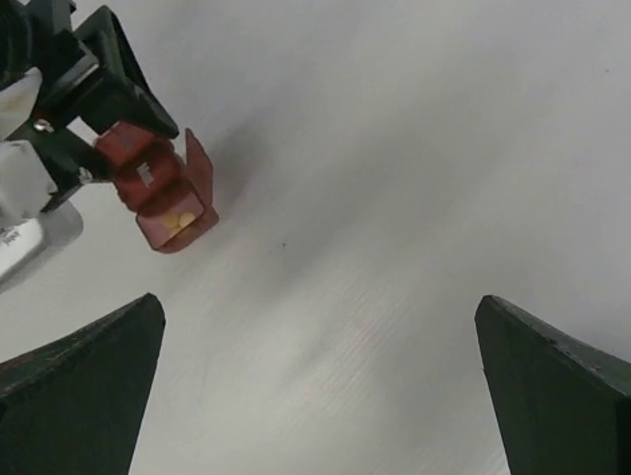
distance from the strip near (161, 193) to point (248, 336)? No need to be exact.
98 mm

More than 200 mm between the camera and the strip near (161, 193)?
Yes

Estimate depth: point (196, 379). No need to be exact.
323 mm

Which one is closer to the lens, point (610, 193) or point (34, 464), in this image?
Point (34, 464)

what is distance of point (461, 223) to the camera
No need to be exact.
296 mm

Estimate depth: point (248, 336). No need to be exact.
319 mm

How far from point (196, 379) is point (551, 315)? No need to be exact.
209 mm

